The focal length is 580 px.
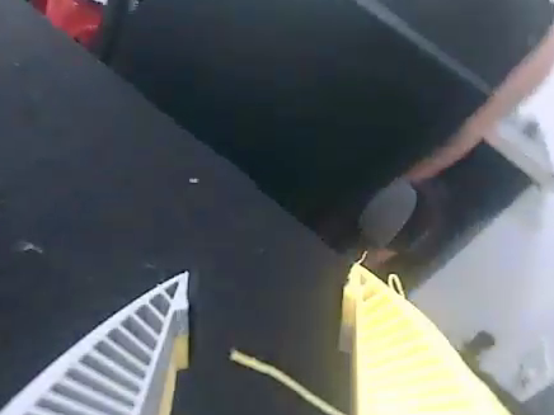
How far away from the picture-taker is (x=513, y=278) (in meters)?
1.942

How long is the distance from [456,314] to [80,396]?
7.073ft

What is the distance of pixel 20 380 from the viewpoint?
242 millimetres

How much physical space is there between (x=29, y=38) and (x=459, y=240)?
1.901m

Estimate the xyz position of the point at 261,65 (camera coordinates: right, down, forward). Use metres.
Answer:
(-0.018, -0.161, 0.651)

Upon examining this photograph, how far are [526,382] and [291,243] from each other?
5.230ft

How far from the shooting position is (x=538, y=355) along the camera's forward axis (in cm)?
178.9

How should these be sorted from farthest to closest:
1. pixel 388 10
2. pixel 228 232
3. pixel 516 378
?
pixel 516 378
pixel 388 10
pixel 228 232

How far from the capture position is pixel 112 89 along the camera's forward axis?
0.467 metres

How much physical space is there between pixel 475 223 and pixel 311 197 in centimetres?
148.0

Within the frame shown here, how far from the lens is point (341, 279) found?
0.453 m

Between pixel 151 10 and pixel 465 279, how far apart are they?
1.705 meters

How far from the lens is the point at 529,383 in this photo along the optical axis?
1.755 m

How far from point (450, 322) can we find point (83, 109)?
6.369 ft

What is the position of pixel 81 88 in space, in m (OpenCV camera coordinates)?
(-0.151, -0.092, 0.442)

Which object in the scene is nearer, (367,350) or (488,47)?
(367,350)

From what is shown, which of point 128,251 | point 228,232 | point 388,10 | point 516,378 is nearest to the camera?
point 128,251

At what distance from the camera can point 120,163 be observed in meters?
0.398

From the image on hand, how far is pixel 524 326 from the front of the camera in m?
1.869

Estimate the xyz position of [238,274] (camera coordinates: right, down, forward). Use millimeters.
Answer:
(-26, 45, 382)

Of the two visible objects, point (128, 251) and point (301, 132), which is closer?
point (128, 251)

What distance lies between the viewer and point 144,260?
1.110 feet

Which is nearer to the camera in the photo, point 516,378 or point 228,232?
point 228,232
